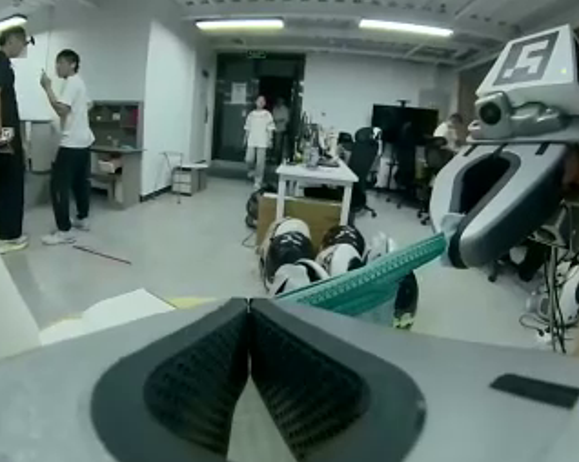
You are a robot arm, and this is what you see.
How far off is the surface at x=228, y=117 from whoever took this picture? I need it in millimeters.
I'd estimate 4682 millimeters.
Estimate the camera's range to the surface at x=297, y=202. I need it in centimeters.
The camera is 228.7 centimeters from the surface at x=297, y=202.
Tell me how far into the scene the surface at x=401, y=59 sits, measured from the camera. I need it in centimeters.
Somewhere near 436.7 centimeters.
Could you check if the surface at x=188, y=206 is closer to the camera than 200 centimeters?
no
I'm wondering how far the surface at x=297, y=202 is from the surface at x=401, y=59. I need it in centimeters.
They're about 411.4 centimeters apart.
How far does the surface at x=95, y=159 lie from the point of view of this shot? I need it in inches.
Its depth is about 116.5 inches.
